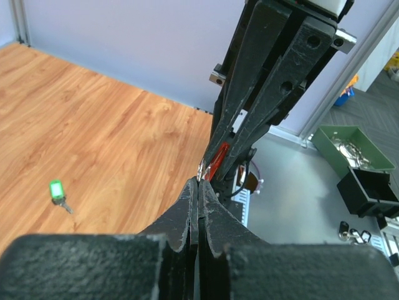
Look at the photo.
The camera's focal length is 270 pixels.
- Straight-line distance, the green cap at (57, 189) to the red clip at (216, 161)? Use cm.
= 46
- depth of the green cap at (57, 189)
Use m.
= 0.54
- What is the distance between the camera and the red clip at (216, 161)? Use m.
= 0.20
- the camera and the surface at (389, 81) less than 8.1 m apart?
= yes
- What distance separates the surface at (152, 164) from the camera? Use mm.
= 670
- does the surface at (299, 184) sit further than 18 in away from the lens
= yes
